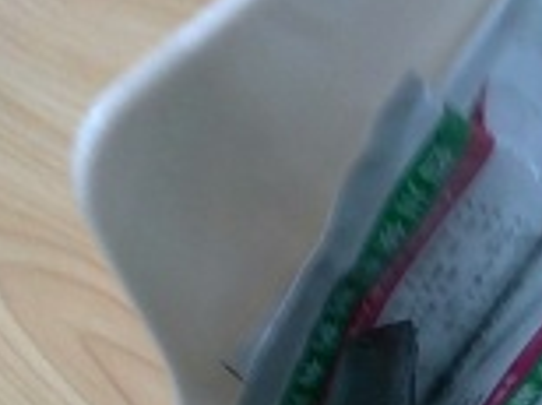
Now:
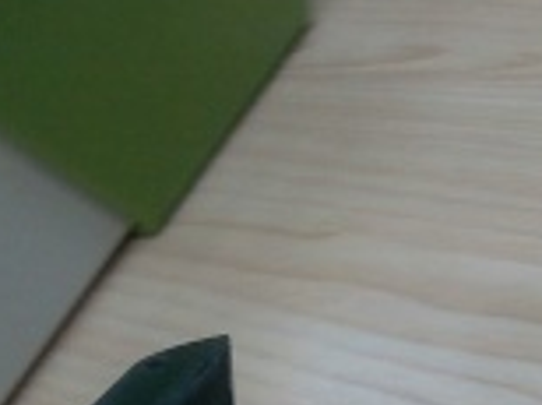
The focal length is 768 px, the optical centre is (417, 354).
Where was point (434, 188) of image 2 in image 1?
out of view
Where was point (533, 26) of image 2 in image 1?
out of view
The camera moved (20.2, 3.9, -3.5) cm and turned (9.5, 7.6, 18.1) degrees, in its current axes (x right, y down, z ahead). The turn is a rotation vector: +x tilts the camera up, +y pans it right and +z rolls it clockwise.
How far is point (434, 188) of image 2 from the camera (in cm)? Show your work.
Same point in image 1: out of view, so can't triangulate
Estimated depth ≈ 22.0 cm
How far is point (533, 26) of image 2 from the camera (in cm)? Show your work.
Same point in image 1: out of view, so can't triangulate
Estimated depth ≈ 26.4 cm
